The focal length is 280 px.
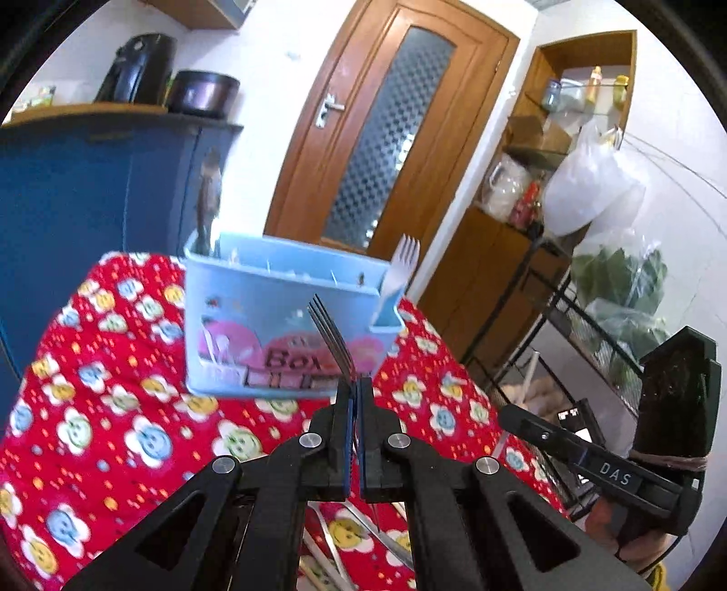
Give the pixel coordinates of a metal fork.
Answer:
[331, 339]

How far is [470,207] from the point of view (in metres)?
1.237

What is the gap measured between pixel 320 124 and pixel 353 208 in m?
0.468

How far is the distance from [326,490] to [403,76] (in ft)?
4.997

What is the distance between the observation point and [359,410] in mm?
98

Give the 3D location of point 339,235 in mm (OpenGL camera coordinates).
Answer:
(-98, 399, -1435)

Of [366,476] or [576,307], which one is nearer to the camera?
[366,476]

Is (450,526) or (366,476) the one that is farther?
(366,476)

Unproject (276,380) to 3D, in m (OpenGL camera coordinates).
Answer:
(-0.072, -0.060, -0.234)

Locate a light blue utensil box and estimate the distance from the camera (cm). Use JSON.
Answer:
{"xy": [291, 318], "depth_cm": 19.9}

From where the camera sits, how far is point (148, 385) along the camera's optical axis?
0.675ft

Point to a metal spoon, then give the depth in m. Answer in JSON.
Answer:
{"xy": [207, 204], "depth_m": 0.182}

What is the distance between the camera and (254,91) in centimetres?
96.8

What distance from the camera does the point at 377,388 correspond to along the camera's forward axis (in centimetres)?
32.6

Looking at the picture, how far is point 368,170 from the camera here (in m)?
1.260

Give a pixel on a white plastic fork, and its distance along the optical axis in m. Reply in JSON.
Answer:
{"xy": [400, 268], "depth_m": 0.266}

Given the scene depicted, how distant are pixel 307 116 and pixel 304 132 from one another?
8.8 cm

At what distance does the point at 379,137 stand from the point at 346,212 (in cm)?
42.7

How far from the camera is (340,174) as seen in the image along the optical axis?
1.255 meters

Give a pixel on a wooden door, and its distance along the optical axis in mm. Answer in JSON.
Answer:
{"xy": [386, 127], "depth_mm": 1144}

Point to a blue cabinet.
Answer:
(91,191)

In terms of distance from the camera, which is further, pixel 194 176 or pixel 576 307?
pixel 194 176

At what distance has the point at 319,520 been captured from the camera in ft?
0.551
